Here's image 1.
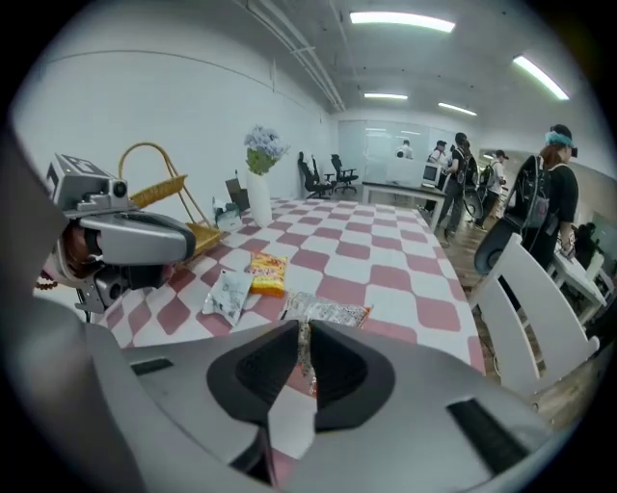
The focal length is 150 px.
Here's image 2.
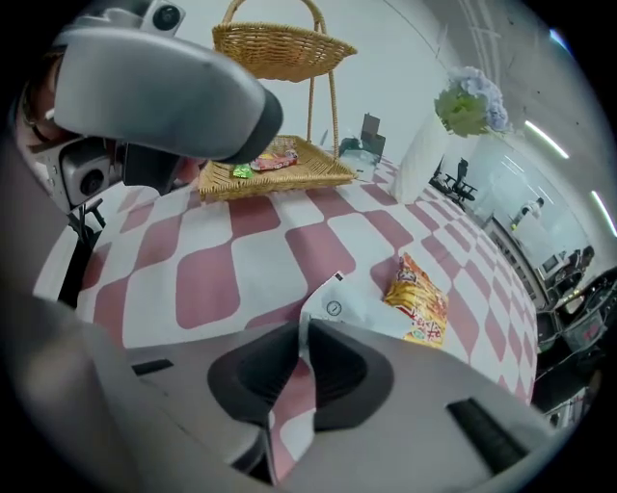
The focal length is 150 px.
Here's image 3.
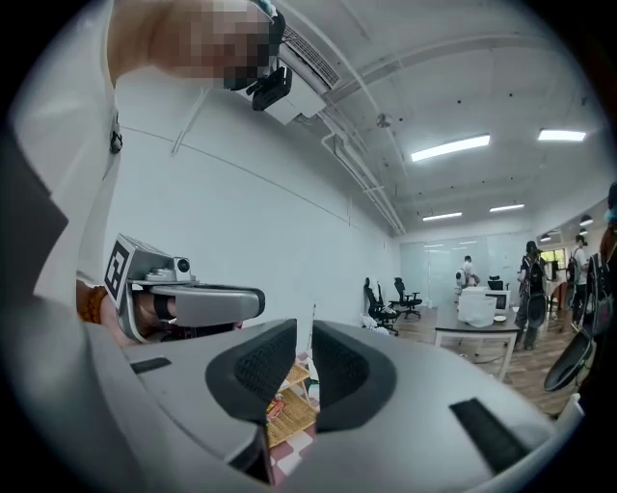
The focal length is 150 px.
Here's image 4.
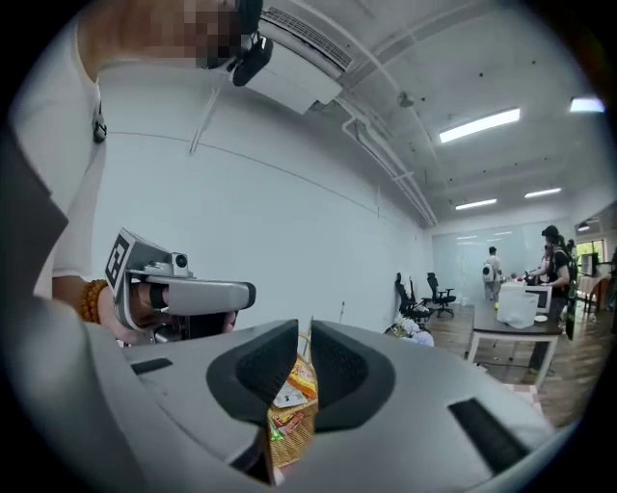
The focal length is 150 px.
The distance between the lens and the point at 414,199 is 2561 mm.
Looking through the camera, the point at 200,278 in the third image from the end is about 126 mm away.
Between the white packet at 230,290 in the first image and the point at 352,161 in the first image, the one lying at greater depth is the point at 352,161 in the first image.
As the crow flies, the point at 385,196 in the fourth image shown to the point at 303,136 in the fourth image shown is 1828 mm.
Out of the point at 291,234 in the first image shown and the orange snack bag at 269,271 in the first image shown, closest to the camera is the orange snack bag at 269,271 in the first image shown.
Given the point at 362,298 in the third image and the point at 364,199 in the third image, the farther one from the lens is the point at 364,199 in the third image.
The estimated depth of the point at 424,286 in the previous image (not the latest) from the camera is 3491 mm.
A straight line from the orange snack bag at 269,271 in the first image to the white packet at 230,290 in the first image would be 84 mm long.
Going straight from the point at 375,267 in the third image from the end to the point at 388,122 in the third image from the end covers 1789 mm.
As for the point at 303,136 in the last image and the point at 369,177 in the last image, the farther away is the point at 369,177 in the last image.
